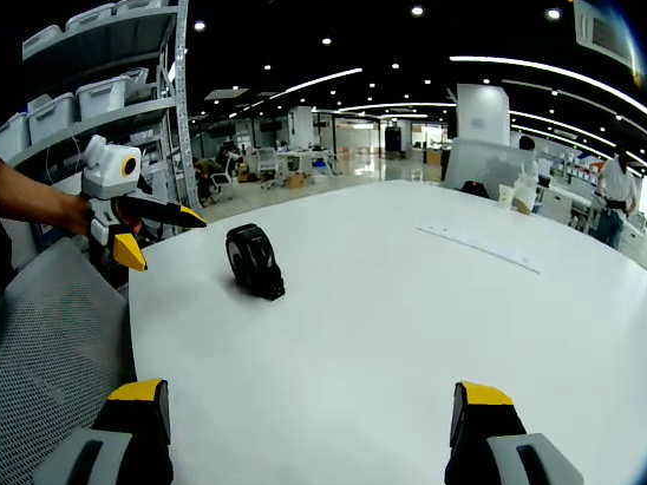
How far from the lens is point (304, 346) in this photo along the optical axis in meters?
0.236

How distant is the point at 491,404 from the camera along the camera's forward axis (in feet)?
0.219

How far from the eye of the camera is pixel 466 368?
188mm

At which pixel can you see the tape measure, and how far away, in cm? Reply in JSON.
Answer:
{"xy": [253, 261], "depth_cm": 30.7}

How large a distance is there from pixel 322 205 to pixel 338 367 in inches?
22.22

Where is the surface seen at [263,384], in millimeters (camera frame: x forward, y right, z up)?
(191, -52, -125)

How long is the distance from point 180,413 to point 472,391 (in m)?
0.218

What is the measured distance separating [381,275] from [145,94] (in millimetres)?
2513

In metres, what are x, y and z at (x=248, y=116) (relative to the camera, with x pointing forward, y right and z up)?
(5.151, -1.705, 3.000)

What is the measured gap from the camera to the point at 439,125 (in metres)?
4.951

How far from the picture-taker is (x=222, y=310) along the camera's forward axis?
29.2 cm

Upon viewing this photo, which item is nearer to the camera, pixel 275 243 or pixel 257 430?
pixel 257 430

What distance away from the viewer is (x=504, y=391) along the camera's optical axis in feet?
0.505

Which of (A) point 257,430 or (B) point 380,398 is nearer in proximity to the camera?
(A) point 257,430

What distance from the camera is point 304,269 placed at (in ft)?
1.253

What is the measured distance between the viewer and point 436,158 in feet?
17.061

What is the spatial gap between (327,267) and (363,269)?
0.055m

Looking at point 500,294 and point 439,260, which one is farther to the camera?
point 439,260
